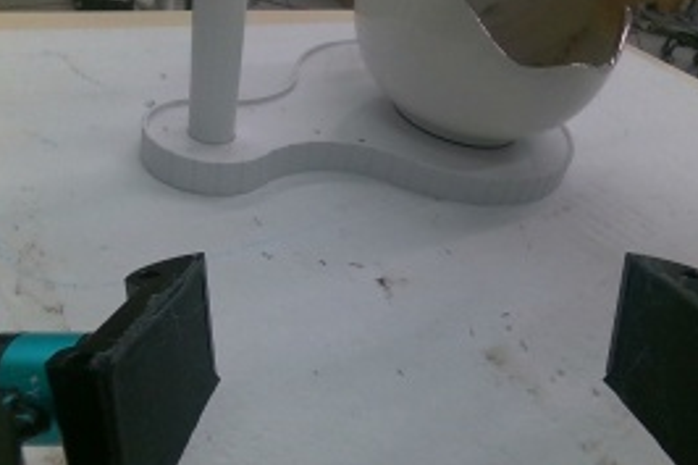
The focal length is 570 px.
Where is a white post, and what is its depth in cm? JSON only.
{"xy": [213, 122], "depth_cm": 24.3}
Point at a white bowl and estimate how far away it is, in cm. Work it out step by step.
Pixel: (478, 98)
Edges: (356, 18), (594, 91)
Size in pixels = sqrt((594 - 356)^2 + (91 - 18)^2) = 249 px
Real size: about 11.9 cm
Distance = focal length * real size / size in pixels = 570 * 11.9 / 249 = 27.2 cm
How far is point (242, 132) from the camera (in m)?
0.261
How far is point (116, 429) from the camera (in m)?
0.067
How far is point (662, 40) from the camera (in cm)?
313.1
